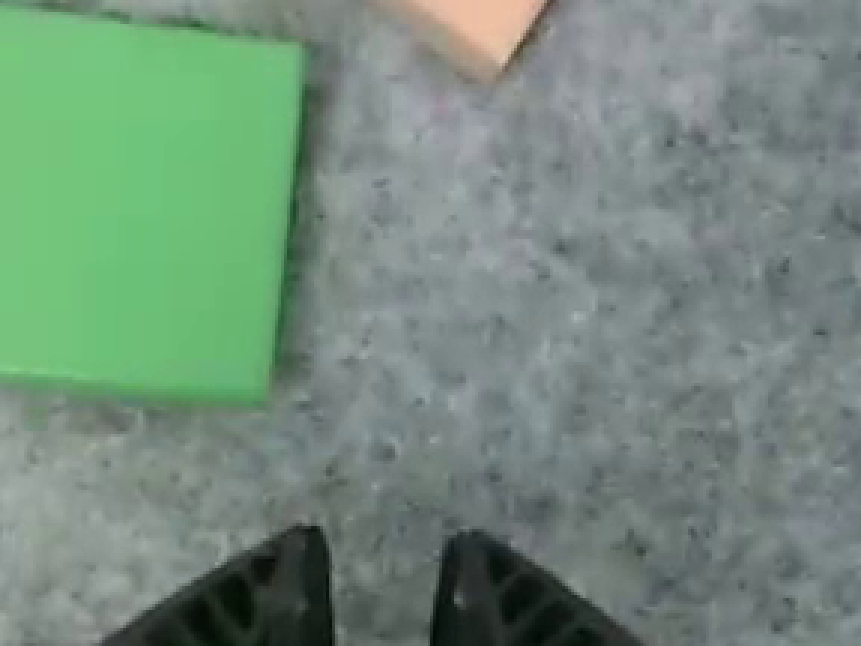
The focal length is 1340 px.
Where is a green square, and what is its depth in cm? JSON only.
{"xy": [103, 162], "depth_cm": 12.3}
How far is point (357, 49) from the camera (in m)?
0.135
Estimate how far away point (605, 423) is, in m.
0.135
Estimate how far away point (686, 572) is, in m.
0.135
